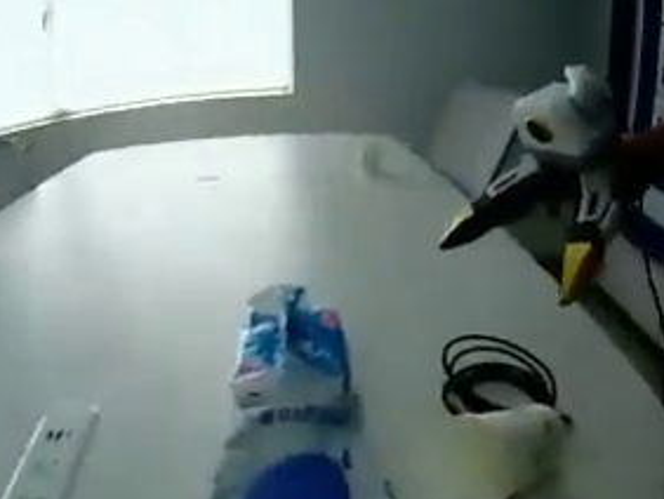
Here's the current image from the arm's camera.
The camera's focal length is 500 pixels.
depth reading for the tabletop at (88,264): 0.8 meters
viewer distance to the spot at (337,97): 2.3 meters
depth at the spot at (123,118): 2.3 meters
